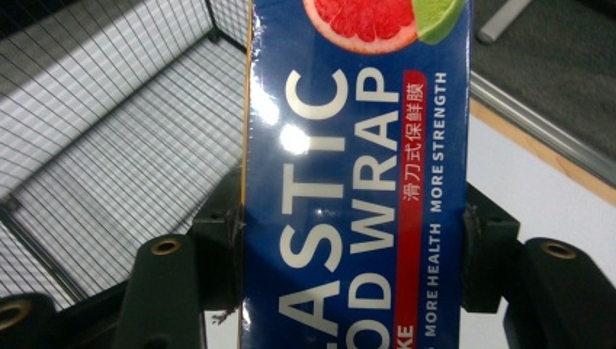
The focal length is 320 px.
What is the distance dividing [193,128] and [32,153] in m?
0.165

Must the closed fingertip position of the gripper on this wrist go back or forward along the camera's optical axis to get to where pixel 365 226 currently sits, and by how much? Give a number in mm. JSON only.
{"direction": "back", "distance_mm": 48}

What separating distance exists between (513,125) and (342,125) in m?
0.418

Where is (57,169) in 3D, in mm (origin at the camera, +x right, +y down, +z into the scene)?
(-272, -5, 341)

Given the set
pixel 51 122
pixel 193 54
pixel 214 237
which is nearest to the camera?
pixel 214 237

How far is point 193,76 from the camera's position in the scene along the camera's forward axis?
390 mm

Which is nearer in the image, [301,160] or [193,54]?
[301,160]

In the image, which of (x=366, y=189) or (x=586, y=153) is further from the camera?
(x=586, y=153)

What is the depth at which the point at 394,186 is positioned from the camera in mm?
64

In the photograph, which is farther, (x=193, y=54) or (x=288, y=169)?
(x=193, y=54)

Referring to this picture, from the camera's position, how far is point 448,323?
66mm

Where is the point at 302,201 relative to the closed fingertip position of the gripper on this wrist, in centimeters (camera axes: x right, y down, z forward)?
(-1.0, -0.1, -4.8)

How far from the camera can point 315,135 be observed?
0.210 ft

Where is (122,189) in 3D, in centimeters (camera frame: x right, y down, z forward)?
(-19.7, 1.7, 33.6)

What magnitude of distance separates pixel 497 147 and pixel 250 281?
390mm

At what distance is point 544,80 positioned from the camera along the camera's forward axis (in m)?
1.010

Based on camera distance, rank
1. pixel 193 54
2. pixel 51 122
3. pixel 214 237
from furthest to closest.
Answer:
pixel 193 54 → pixel 51 122 → pixel 214 237

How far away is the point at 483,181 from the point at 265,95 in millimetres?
359

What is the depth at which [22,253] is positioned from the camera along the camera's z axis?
311mm

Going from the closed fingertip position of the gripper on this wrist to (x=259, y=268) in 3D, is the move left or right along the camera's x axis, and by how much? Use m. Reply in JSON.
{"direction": "left", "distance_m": 0.019}

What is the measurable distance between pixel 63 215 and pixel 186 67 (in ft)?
0.706

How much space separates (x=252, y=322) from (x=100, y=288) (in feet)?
1.016

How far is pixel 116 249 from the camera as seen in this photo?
12.39 inches

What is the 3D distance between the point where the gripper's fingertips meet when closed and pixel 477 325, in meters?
0.284

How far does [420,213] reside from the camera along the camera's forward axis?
65 millimetres

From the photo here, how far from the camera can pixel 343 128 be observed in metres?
0.064

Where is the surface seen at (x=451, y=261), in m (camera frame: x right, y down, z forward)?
(0.030, 0.018, 0.066)
